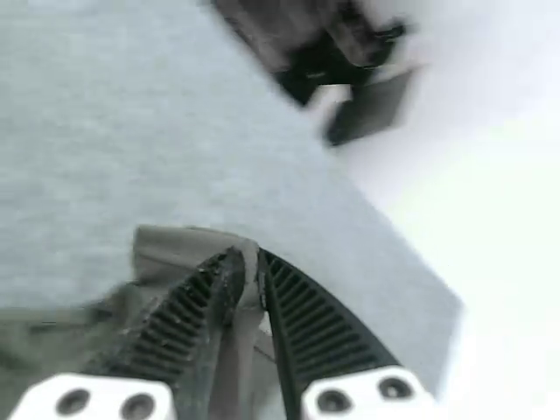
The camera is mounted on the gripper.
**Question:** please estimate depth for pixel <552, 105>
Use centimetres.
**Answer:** approx. 67.5 centimetres

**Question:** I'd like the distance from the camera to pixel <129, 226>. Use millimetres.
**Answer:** approx. 334 millimetres

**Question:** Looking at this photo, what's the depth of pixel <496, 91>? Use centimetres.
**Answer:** approx. 79.1 centimetres

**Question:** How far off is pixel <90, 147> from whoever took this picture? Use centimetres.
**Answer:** approx. 32.7 centimetres

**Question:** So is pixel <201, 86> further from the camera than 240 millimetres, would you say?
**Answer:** yep

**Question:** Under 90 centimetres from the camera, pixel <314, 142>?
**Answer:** yep

